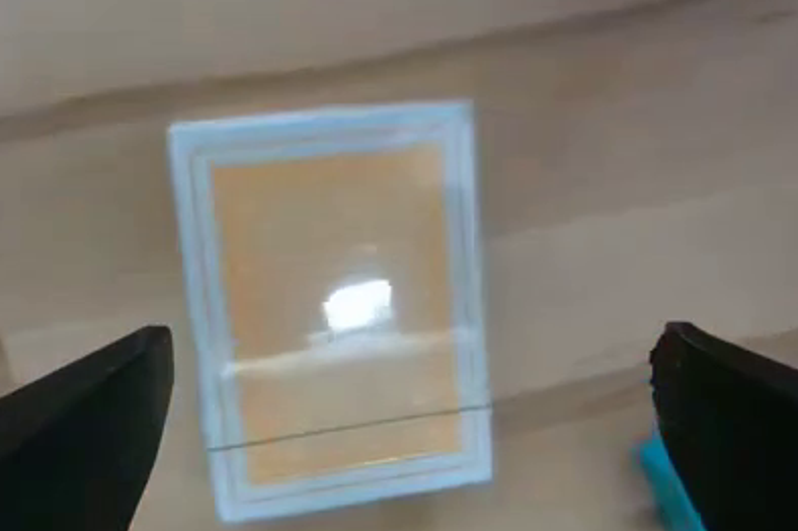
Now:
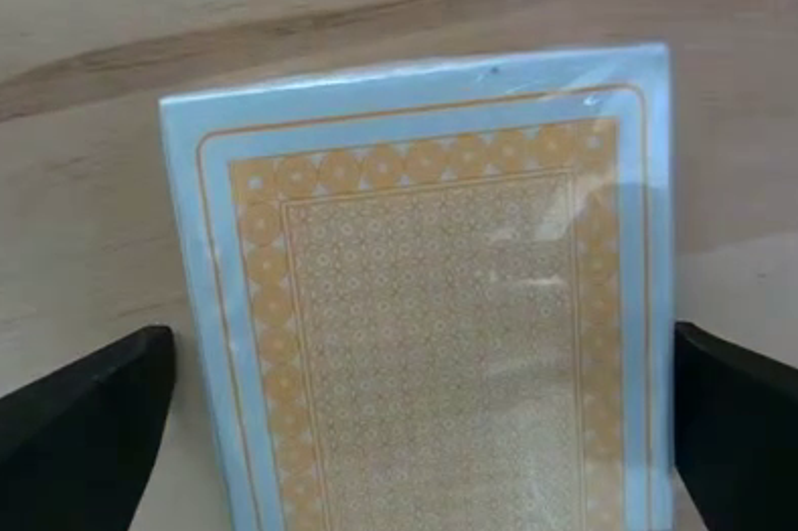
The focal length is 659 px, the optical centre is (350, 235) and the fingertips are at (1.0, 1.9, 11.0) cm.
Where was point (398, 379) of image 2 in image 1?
[316, 305]
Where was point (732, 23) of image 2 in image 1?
[518, 93]
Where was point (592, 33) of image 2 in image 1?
[430, 94]
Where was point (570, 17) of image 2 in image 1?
[419, 83]
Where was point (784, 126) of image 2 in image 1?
[550, 158]
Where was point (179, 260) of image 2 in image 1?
[176, 231]
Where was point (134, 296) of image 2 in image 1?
[141, 252]
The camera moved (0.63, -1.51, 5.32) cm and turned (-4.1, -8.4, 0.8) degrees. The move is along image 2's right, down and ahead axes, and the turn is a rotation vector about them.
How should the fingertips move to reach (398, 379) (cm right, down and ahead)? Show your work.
Match in image 1: (316, 305)
Lens distortion: small
Without the rotation = (316, 305) rotated by (4.1, 8.4, -0.8) degrees = (413, 257)
Shift in y = 257 − 379 = -122 px
Pixels from centre = 257 − 235 = 22 px
Depth = (focal length × move down − pixels from centre × move ahead) ÷ shift = (659 × (-1.51) − 22 × 5.32) ÷ (-122) = (-995.09 − 117.04) ÷ (-122) = -1112.13 ÷ (-122) = 9.1 cm
Right of the camera = (x − centre x) × depth ÷ focal length = (398 − 350) × 9.1 ÷ 659 = 0.7 cm
Down from the camera = (y − centre y) × depth ÷ focal length = (379 − 235) × 9.1 ÷ 659 = 2.0 cm
Offset = (right, down, depth) − fingertips = (0.7, 2.0, 9.1) − (1.0, 1.9, 11.0) = (-0.3, 0.1, -1.9) cm
Between the fingers? yes
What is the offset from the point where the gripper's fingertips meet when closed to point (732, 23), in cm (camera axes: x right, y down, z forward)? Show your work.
Match in image 1: (518, 93)
Lens distortion: small
Without the rotation = (518, 93) rotated by (4.1, 8.4, -0.8) degrees = (628, 31)
Shift in x = 628 − 732 = -104 px
Pixels from centre = 628 − 350 = 278 px
Depth = (focal length × move right − pixels from centre × move ahead) ÷ shift = (659 × 0.63 − 278 × 5.32) ÷ (-104) = (415.17 − 1478.96) ÷ (-104) = -1063.79 ÷ (-104) = 10.2 cm
Right of the camera = (x − centre x) × depth ÷ focal length = (732 − 350) × 10.2 ÷ 659 = 5.9 cm
Down from the camera = (y − centre y) × depth ÷ focal length = (23 − 235) × 10.2 ÷ 659 = -3.3 cm
Offset = (right, down, depth) − fingertips = (5.9, -3.3, 10.2) − (1.0, 1.9, 11.0) = (4.9, -5.2, -0.8) cm
Between the fingers? no
